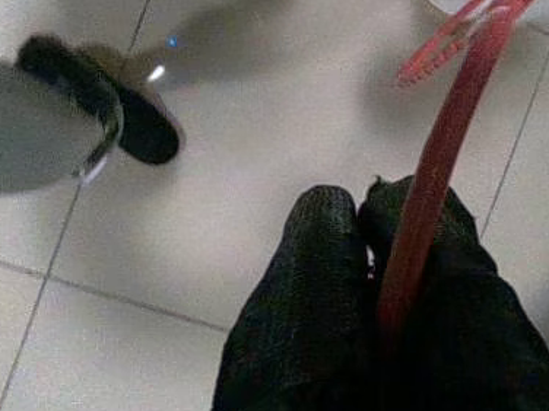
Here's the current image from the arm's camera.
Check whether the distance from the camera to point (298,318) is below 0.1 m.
Yes.

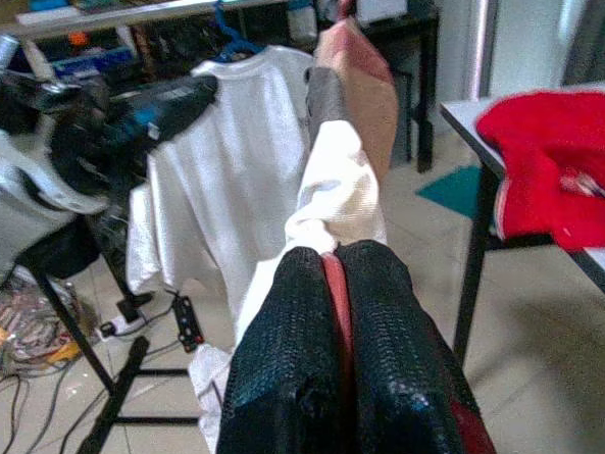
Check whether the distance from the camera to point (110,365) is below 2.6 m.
Yes.

